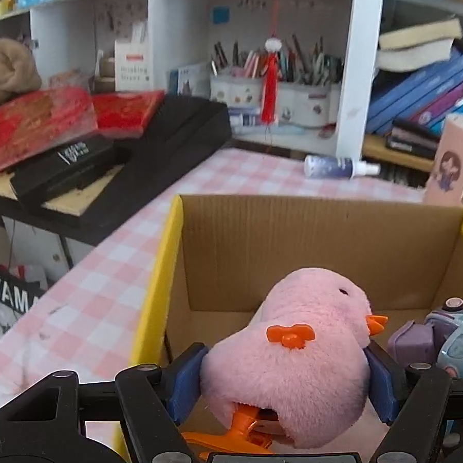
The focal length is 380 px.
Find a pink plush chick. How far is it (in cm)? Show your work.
Location: (300, 354)
Edges: (239, 329), (343, 434)
Size in pixels = sqrt((343 - 239)^2 + (434 - 329)^2) = 148 px
True size: about 4.8 cm
Depth = focal length * true size / size in pixels = 380 * 4.8 / 148 = 12.3 cm
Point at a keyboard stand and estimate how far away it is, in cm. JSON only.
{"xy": [1, 286], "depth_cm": 85.9}
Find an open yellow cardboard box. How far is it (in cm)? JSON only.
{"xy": [161, 293], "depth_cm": 20.0}
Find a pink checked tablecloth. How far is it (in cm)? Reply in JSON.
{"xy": [94, 282], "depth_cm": 35.2}
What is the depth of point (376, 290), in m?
0.338
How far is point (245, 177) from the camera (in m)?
0.560
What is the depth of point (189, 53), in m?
0.754
